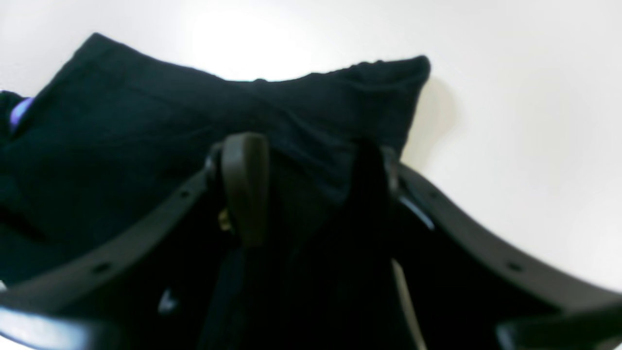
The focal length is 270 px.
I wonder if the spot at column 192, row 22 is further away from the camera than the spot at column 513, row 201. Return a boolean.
true

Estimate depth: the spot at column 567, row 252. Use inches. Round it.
Close to 4 inches.

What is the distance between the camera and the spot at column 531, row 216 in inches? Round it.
Roughly 4 inches.

